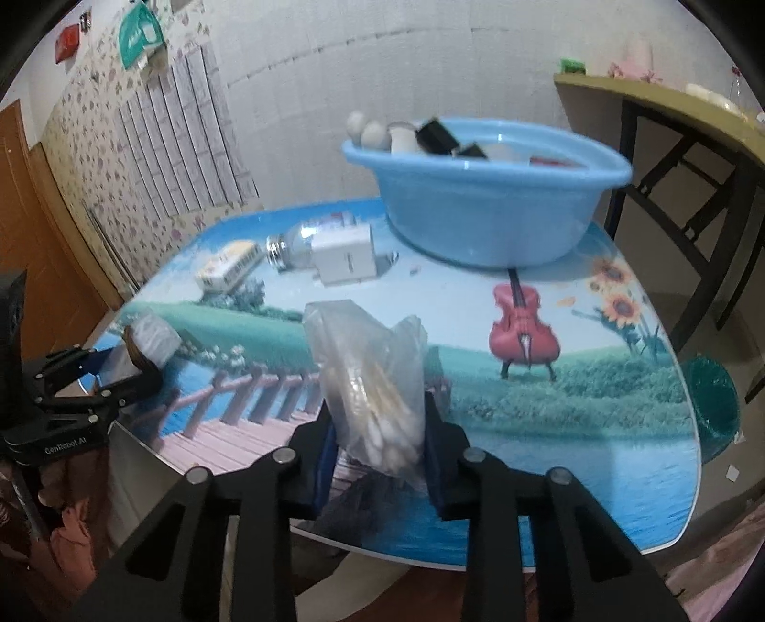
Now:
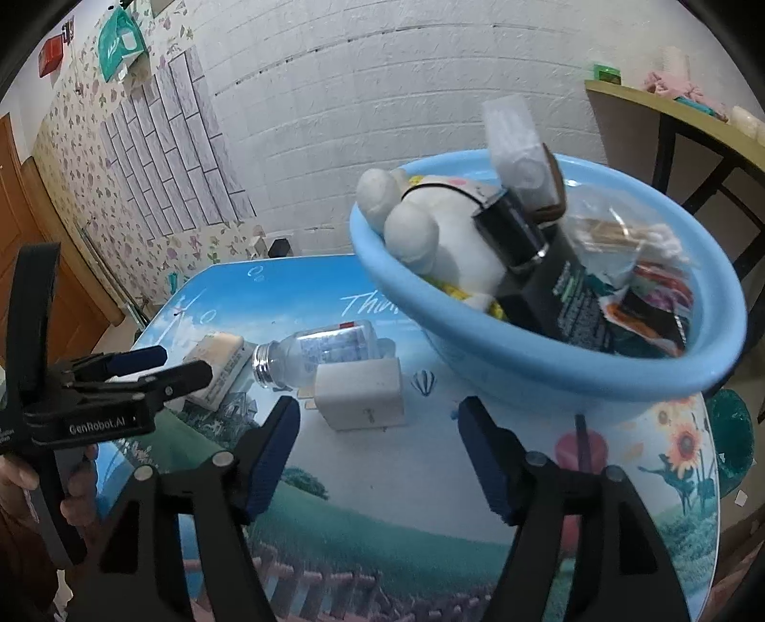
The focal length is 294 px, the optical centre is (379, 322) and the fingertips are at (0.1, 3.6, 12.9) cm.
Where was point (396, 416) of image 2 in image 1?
[369, 265]
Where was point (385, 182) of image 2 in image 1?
[362, 118]
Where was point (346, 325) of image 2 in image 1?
[336, 216]
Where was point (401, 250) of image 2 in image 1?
[370, 148]
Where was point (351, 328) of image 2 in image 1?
[339, 218]
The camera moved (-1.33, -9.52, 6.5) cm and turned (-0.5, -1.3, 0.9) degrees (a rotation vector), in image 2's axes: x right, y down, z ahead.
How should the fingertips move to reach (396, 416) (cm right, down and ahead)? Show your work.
Match in image 1: (369, 265)
Lens distortion: small
Corrected for the turn = (369, 265) rotated by (0.5, 1.3, -0.9) degrees = (375, 262)
Disparity in y = 262 - 416 = -154 px
Pixels from centre = 262 - 322 = -60 px
Depth = (focal length * move down - pixels from centre * move ahead) / disparity = (294 * (-9.52) - (-60) * 6.5) / (-154) = (-2798.88 - (-390)) / (-154) = -2408.88 / (-154) = 15.6 cm
Right of the camera ~ 0.9 cm
Down from the camera ~ 5.2 cm
Offset = (right, down, depth) - fingertips = (0.9, 5.2, 15.6) - (0.1, 3.6, 12.9) = (0.8, 1.6, 2.7) cm
Between the fingers? no
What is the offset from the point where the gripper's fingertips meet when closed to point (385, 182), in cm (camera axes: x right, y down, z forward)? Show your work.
Match in image 1: (362, 118)
Lens distortion: too large to triangulate
Estimated depth ~ 11.6 cm
Right of the camera ~ 0.2 cm
Down from the camera ~ -6.0 cm
Offset = (right, down, depth) - fingertips = (0.2, -6.0, 11.6) - (0.1, 3.6, 12.9) = (0.1, -9.6, -1.3) cm
Between the fingers? no
